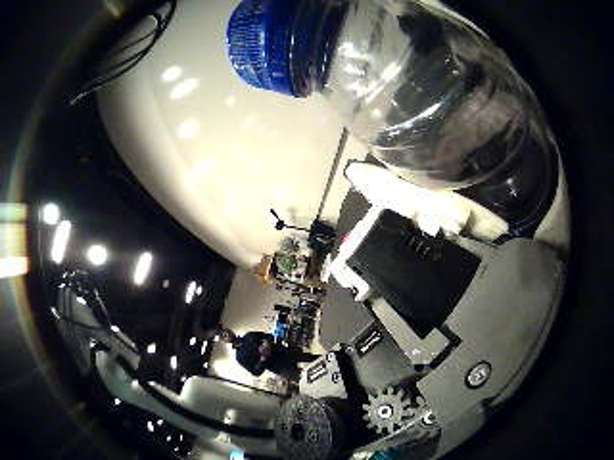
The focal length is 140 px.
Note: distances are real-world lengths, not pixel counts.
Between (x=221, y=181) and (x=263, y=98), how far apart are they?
3.099 feet

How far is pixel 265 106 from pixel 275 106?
54 mm

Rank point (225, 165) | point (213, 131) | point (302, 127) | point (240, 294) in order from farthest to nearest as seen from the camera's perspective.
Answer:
point (240, 294) → point (225, 165) → point (213, 131) → point (302, 127)

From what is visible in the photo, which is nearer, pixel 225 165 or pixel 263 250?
pixel 225 165

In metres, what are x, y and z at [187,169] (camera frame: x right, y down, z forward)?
(-1.247, -0.613, 1.229)

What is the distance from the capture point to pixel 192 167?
1188 millimetres

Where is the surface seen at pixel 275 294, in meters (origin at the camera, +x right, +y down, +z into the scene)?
(-1.187, 2.782, 5.660)

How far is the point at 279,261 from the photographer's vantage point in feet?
5.884

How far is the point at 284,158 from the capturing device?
34.99 inches

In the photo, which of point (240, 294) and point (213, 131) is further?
point (240, 294)

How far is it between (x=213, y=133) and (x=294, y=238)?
1.466 m

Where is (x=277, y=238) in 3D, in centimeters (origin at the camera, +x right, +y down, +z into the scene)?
(-38.8, 16.9, 209.1)

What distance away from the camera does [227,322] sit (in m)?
4.906

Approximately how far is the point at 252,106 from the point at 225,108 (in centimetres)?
19.2

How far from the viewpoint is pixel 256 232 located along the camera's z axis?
209.5cm

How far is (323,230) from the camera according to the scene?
1.429 metres

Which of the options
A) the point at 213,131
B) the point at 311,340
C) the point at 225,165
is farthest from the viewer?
the point at 311,340

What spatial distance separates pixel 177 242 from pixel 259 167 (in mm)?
4117

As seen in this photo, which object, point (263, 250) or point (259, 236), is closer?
point (259, 236)

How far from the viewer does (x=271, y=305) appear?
542.6 centimetres

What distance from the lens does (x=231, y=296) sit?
217.39 inches

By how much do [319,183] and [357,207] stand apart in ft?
1.397

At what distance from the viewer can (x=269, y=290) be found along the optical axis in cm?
574.1
